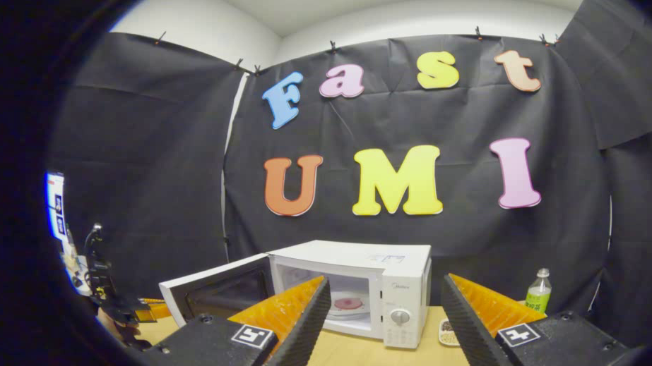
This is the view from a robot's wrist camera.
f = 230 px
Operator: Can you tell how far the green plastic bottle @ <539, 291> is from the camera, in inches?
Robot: 10.7
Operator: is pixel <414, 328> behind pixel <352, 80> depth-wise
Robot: Nope
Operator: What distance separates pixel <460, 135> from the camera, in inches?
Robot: 28.3
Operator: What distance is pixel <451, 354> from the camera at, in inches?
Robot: 12.1
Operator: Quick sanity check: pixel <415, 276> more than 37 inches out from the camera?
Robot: Nope
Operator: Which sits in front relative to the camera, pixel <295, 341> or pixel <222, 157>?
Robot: pixel <295, 341>
